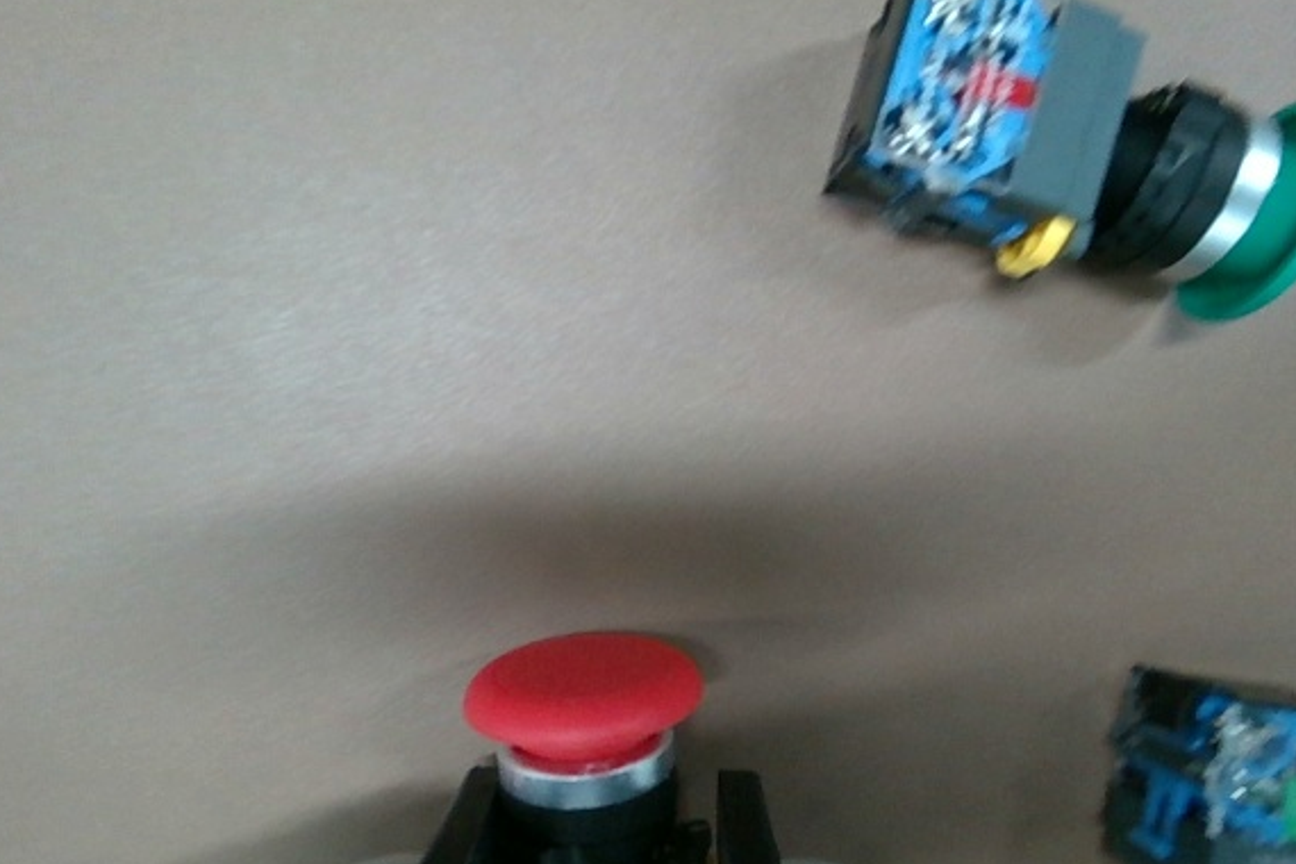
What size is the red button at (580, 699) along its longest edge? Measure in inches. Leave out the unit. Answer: 1.5
